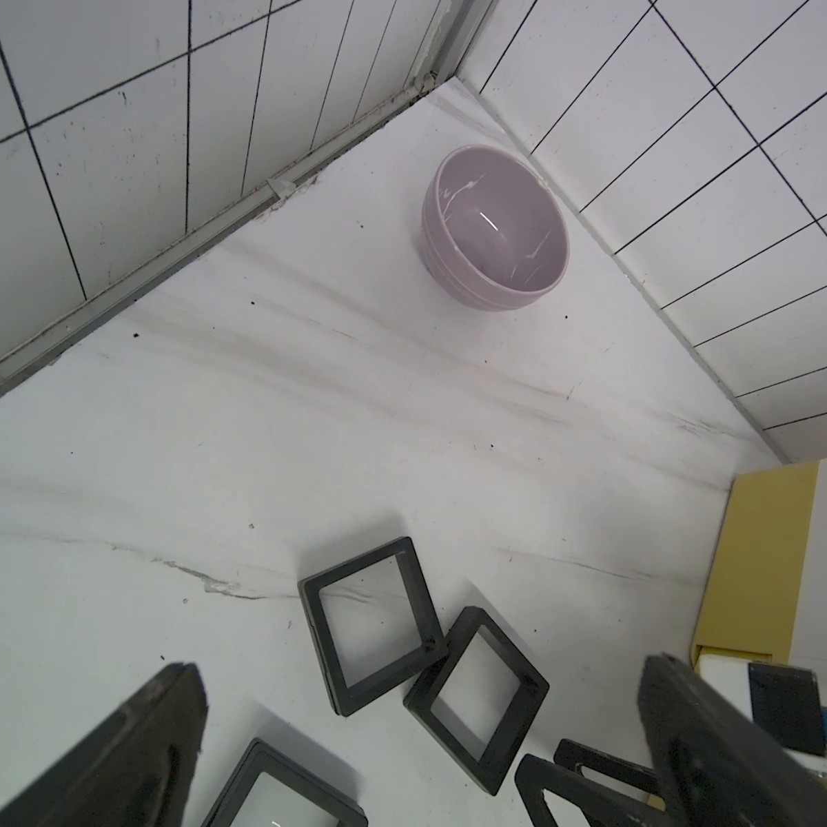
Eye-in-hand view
> The boxes located at <373, 629>, left or right of the fingertips, and how much? Tell me briefly.
Close to 0.020 metres to the left.
> How far ahead of the fingertips, along the approach axis, is the boxes located at <373, 629>? Tell me briefly.
Roughly 0.131 metres.
